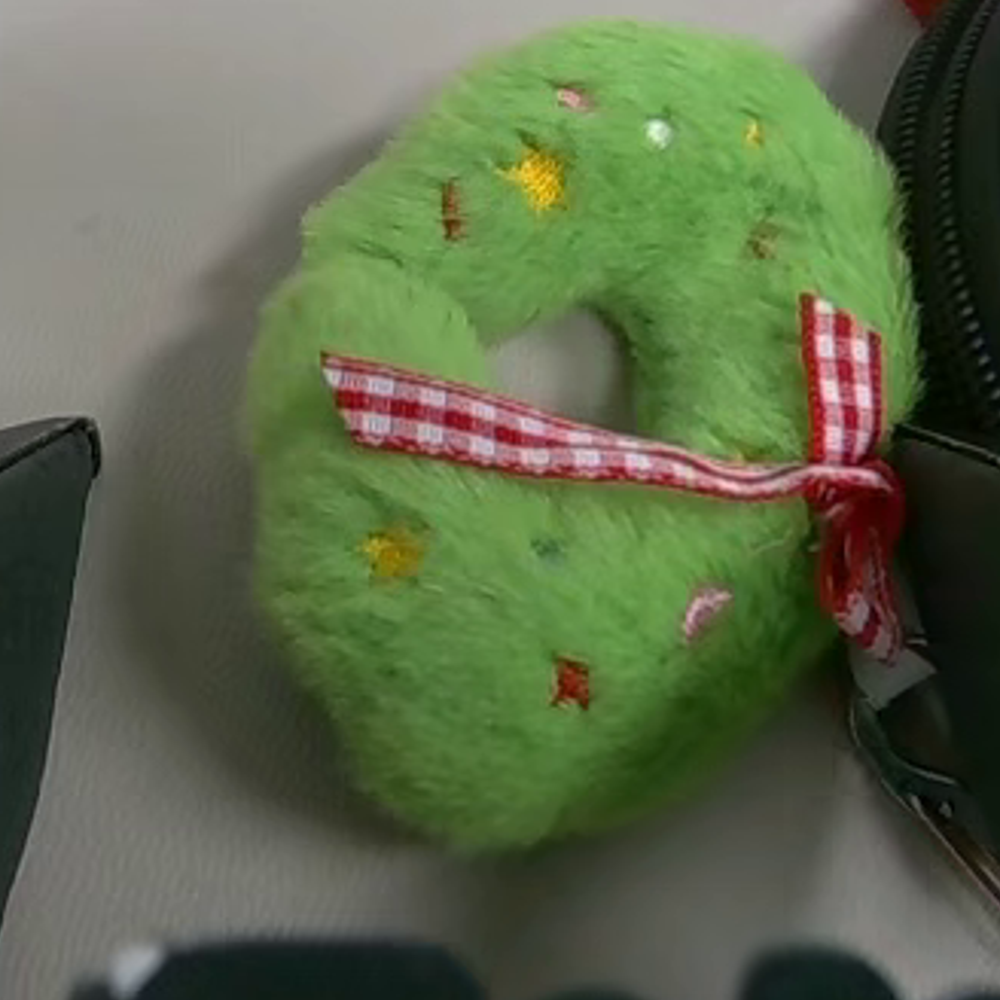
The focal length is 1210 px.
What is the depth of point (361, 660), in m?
0.088
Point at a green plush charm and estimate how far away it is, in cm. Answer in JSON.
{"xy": [547, 614], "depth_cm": 8.9}
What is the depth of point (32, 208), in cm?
12.0
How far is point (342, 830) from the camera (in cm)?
9.7
